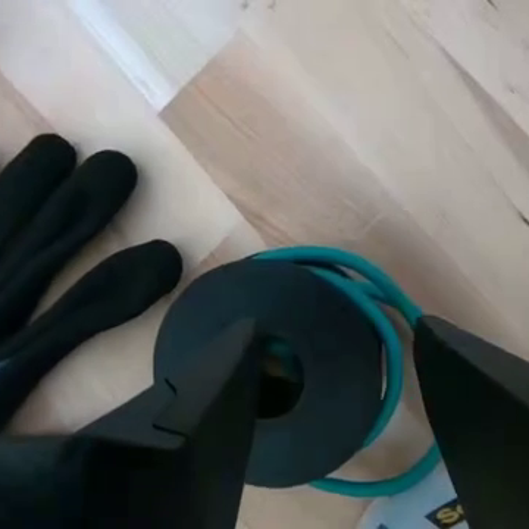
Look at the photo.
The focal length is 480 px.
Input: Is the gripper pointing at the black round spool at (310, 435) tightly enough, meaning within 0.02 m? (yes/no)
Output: No
